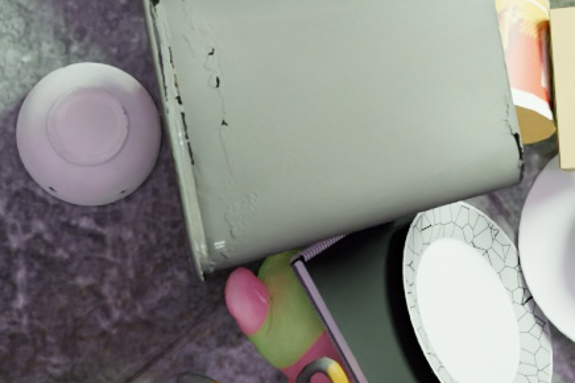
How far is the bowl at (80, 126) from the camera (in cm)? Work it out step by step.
Opposite edges: (15, 134), (162, 134)
Real size ≈ 11.4 cm
Apparent size = 162 − 15 = 147 px
Focal length ≈ 1210 px
Distance = focal length × real size / apparent size = 1210 × 11.4 / 147 = 93.8 cm
